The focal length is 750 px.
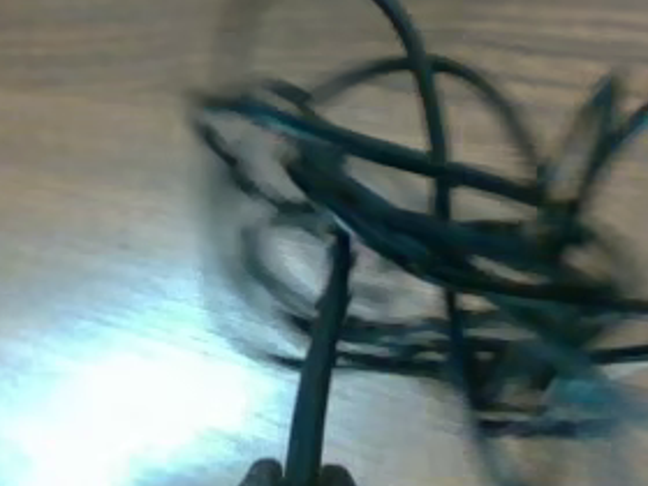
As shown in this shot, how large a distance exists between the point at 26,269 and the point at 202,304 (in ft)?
0.476

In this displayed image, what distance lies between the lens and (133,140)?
398mm

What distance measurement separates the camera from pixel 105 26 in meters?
0.397

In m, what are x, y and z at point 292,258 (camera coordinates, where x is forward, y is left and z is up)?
(0.351, 0.015, -0.007)

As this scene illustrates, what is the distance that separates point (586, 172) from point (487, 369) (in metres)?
0.088

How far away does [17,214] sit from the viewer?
462mm

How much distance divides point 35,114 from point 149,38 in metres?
0.103

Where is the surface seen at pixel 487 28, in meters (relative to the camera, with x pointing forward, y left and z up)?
(0.286, -0.062, 0.082)

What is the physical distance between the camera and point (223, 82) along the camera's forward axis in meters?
0.359

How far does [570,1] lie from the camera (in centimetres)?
26.9

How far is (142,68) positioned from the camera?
1.268 feet

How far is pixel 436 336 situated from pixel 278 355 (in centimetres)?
8.6

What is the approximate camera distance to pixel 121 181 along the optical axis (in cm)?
40.7

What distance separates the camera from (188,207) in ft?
1.257

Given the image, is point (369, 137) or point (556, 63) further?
point (369, 137)

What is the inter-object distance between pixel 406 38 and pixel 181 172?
5.48 inches

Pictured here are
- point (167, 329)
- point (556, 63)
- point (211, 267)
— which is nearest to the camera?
point (556, 63)

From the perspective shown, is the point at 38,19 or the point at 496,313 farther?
the point at 38,19

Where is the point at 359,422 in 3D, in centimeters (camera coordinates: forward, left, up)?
(34.4, -1.6, -8.1)

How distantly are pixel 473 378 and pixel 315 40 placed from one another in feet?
0.522

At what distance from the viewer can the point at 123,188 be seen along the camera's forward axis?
407 millimetres

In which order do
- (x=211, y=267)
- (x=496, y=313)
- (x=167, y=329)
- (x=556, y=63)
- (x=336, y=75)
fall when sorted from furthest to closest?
(x=167, y=329) → (x=211, y=267) → (x=336, y=75) → (x=496, y=313) → (x=556, y=63)

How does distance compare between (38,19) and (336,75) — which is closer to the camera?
(336,75)
